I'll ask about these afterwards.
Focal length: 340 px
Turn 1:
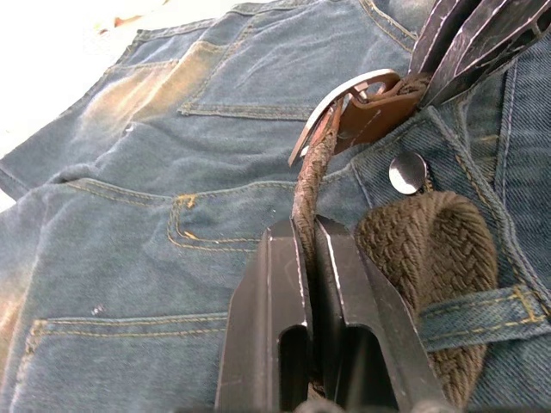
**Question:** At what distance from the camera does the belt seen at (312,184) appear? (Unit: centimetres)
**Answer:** 9.2 cm

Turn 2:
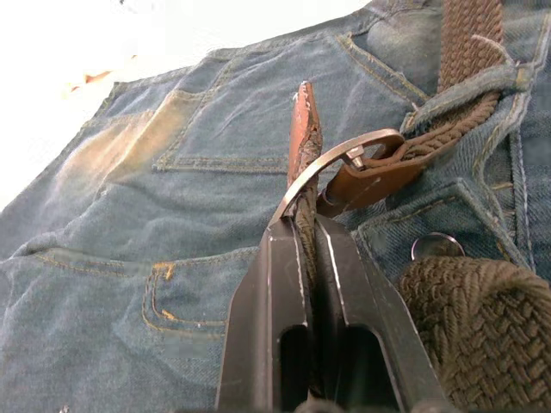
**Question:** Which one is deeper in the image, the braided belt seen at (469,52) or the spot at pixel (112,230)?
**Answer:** The spot at pixel (112,230)

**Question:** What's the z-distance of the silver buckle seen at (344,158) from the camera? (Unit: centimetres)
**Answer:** 9.8 cm

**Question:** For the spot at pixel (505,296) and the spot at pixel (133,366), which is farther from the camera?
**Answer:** The spot at pixel (133,366)

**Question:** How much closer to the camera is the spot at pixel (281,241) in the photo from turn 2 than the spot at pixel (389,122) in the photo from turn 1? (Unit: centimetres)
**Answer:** 6.3 cm

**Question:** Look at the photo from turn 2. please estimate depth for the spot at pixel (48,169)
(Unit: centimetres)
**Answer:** 36.8 cm

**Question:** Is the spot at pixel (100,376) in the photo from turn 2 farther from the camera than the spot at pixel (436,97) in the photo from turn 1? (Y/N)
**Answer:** Y

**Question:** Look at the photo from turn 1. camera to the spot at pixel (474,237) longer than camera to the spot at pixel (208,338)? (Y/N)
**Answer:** N

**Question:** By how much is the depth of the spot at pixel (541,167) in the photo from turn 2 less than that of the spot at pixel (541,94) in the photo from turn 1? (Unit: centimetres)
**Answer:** 2.7 cm

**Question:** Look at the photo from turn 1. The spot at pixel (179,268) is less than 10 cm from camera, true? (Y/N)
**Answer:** N

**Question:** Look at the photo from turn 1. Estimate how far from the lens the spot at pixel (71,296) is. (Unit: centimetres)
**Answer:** 20.2 cm

